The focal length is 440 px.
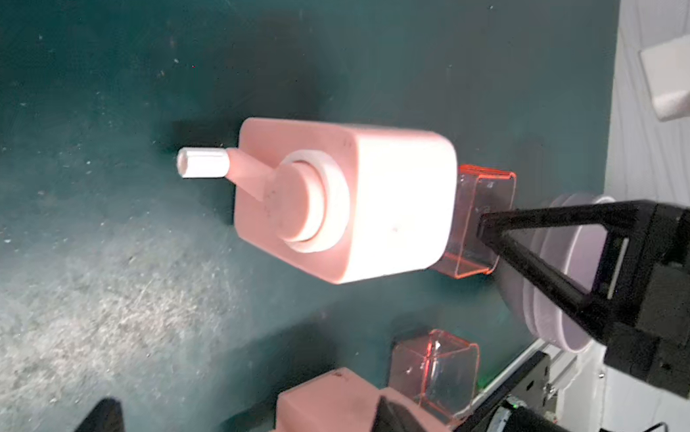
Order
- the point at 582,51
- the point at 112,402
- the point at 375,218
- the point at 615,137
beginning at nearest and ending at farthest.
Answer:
1. the point at 112,402
2. the point at 375,218
3. the point at 582,51
4. the point at 615,137

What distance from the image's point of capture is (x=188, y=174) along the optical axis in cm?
16.8

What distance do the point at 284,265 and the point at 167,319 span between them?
0.226 ft

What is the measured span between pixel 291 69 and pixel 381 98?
0.07 meters

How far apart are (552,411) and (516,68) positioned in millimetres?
371

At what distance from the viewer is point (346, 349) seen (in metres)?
0.29

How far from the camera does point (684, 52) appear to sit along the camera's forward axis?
22.8 cm

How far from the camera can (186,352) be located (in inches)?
7.95

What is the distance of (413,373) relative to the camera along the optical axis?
34.3cm

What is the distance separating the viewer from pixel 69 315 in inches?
6.24

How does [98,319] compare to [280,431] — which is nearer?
[98,319]

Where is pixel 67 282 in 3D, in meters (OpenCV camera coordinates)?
(-0.108, 0.025, 0.155)

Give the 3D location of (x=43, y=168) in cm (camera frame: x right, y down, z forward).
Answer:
(-10.9, -1.6, 14.1)

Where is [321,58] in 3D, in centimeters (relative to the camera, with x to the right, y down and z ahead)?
(-1.3, -7.8, 22.9)

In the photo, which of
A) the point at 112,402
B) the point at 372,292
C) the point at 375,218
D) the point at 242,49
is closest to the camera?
the point at 112,402

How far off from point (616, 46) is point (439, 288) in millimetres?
394

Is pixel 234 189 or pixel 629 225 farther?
pixel 629 225

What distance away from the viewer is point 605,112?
0.55m

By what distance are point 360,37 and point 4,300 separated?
0.686 ft

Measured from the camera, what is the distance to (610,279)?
25.5 cm

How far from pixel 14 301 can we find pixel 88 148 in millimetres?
59

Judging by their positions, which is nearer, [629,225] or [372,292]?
[629,225]

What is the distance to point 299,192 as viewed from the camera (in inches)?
5.98
